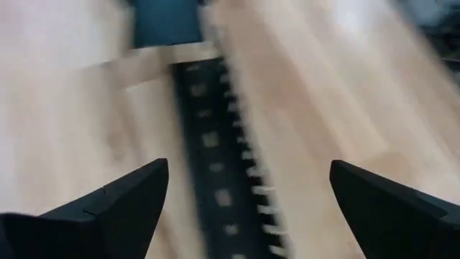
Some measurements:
Expressed in the hand's own frame, the displacement to the slotted black channel at (235, 209) is 0.7 cm to the left, 6.5 cm down and 5.5 cm forward.
